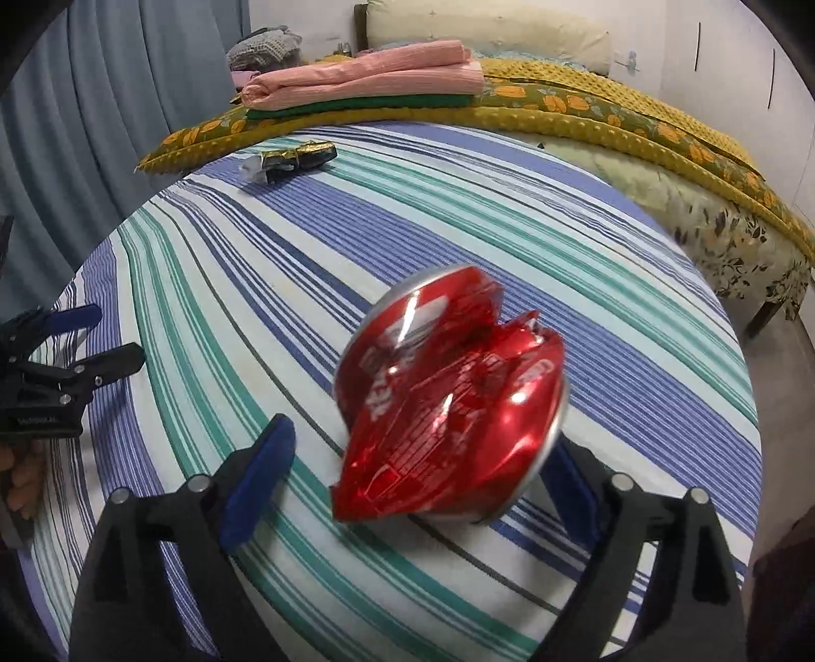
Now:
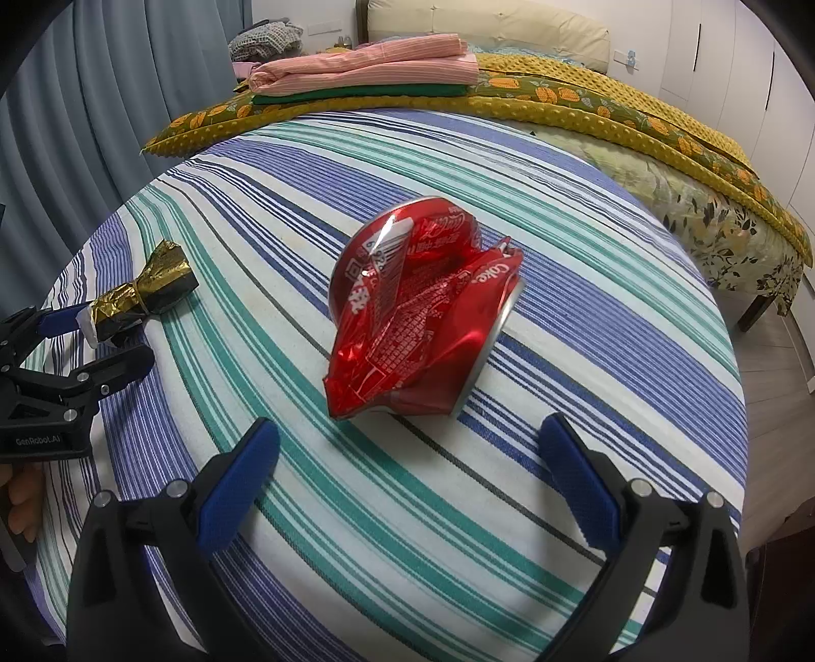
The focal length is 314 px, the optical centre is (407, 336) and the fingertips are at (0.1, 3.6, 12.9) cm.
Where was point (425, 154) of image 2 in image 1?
[429, 176]
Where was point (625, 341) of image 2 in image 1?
[647, 403]
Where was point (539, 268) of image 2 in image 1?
[559, 321]
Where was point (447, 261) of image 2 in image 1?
[467, 334]
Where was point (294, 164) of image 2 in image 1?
[288, 189]
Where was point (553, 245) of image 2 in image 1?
[570, 287]
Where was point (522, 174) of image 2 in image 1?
[534, 198]
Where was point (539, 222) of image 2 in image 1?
[555, 259]
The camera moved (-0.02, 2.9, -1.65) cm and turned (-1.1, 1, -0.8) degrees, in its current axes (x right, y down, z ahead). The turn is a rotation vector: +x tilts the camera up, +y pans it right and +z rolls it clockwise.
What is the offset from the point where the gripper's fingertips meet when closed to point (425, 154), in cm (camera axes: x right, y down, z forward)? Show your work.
In image 1: (429, 176)
Lens distortion: too large to triangulate
Depth by eye ≈ 25.6 cm
Right of the camera ≈ 1.7 cm
Down from the camera ≈ -16.9 cm
From the fingertips = (right, down, depth) - fingertips = (1.7, -16.9, 25.6) - (0.1, 3.6, 12.9) = (1.6, -20.5, 12.7) cm
Is that point where the fingertips would close? no
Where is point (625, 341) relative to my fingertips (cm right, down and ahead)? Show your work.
In image 1: (647, 403)
Lens distortion: too large to triangulate
Depth by eye ≈ 13.4 cm
Right of the camera ≈ 11.3 cm
Down from the camera ≈ 0.3 cm
From the fingertips = (right, down, depth) - fingertips = (11.3, 0.3, 13.4) - (0.1, 3.6, 12.9) = (11.2, -3.3, 0.5) cm
Is that point where the fingertips would close? no
